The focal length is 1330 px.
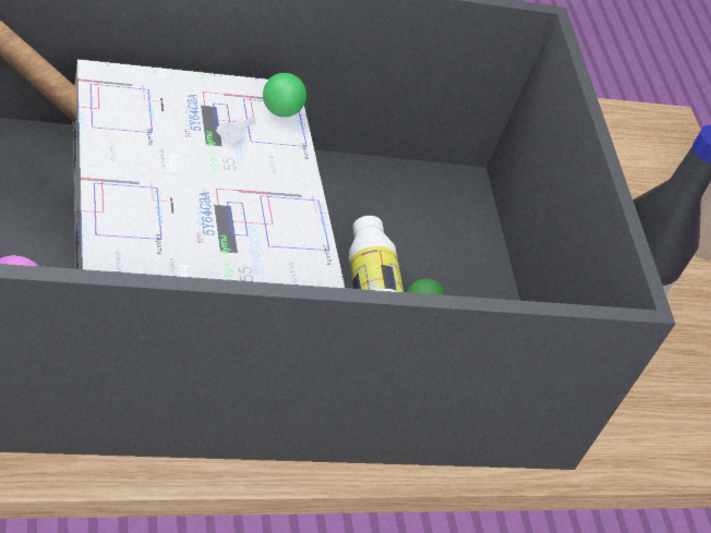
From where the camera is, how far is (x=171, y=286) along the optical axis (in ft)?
3.145

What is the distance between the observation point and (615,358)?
3.585ft

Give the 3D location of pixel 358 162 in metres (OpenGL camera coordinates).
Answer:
(0.003, 0.110, -1.417)

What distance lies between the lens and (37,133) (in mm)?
1325

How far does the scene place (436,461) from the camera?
1.183 metres

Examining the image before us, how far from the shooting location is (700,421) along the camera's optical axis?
1304mm

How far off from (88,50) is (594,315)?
1.819 feet

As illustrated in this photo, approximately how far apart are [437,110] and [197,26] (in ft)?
0.896

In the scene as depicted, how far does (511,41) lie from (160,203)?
17.11 inches

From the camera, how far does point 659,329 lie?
106.9 cm

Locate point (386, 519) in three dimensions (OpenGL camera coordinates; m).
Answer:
(0.051, -0.413, -2.174)

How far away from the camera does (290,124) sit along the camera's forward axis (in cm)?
120.8

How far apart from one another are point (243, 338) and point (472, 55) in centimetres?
46.8

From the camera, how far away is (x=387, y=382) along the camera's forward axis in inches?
42.46

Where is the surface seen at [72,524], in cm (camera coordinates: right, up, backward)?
(-42.8, -39.1, -202.6)

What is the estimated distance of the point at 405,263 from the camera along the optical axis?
1338 millimetres

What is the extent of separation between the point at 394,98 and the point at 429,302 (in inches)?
16.15
